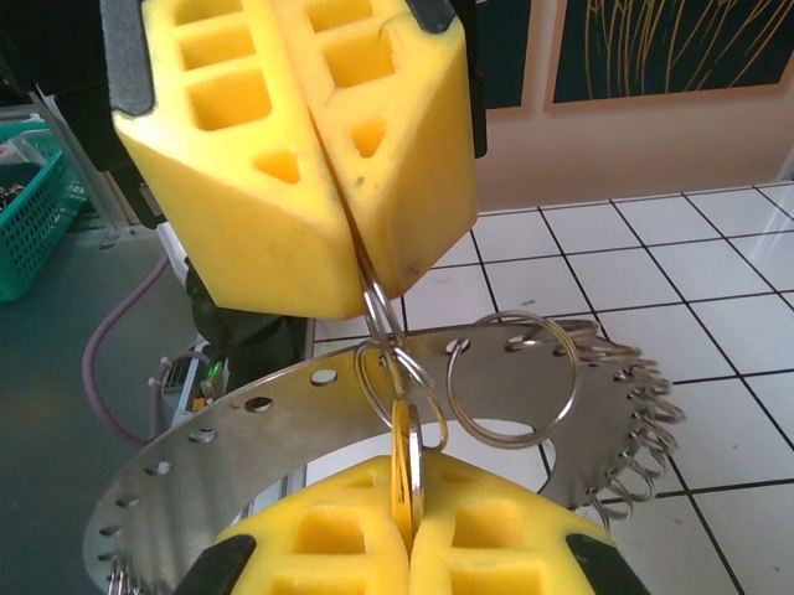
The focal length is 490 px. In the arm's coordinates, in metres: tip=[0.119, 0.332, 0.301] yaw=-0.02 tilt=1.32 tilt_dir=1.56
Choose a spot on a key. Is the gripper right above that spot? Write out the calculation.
Key: pixel (402, 449)
Going straight down, the gripper lands at: (407, 483)
Offset right in the image ~ -0.001 m
Offset up in the image ~ -0.004 m
Image right, in the arm's axes = (cos(yaw), sin(yaw)) = (cos(-0.02), sin(-0.02)) = (1.000, -0.020)
Image up, in the arm's axes = (-sin(yaw), cos(yaw)) = (0.020, 1.000)
Move = offset right * image right + offset up * image up = -0.001 * (1.000, -0.020) + (-0.004) * (0.020, 1.000) = (-0.001, -0.004) m
Target = tip + move = (0.119, 0.332) + (-0.001, -0.004) = (0.118, 0.328) m
Length of the move = sqrt((-0.001)**2 + (-0.004)**2) = 0.004 m
Lined up (within 0.02 m)? 0.004 < 0.02, so yes
